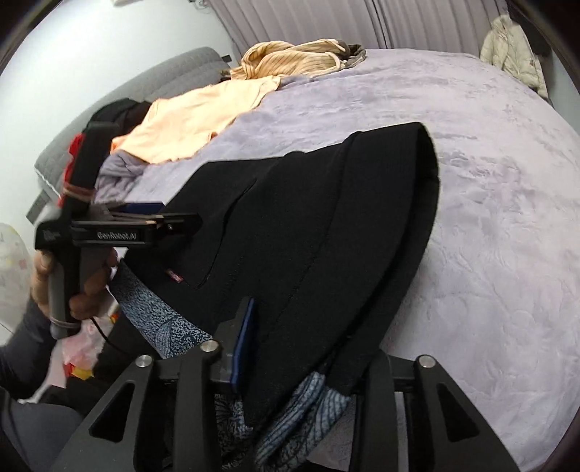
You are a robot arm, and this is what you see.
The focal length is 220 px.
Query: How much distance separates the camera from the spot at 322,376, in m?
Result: 0.08 meters
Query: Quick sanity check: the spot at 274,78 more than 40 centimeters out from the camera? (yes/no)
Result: Yes
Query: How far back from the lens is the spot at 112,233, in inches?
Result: 5 inches
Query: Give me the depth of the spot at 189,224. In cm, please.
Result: 19 centimeters
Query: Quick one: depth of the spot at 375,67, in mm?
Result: 538 millimeters
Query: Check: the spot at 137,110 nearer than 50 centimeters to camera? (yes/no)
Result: No
